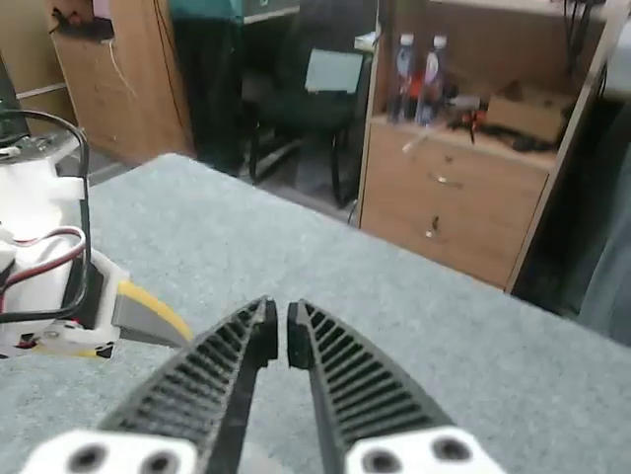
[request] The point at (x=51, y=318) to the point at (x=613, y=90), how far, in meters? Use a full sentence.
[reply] The 3D distance between the point at (x=51, y=318) and the point at (x=613, y=90) comes to 1.282 m.
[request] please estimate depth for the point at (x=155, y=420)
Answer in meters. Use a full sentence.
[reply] The camera is separated from the point at (x=155, y=420) by 0.084 m.
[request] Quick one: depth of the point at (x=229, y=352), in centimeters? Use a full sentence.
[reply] The point at (x=229, y=352) is at a depth of 10.6 cm.
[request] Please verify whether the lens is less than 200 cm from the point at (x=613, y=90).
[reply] Yes.
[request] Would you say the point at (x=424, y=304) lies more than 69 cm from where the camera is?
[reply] No.
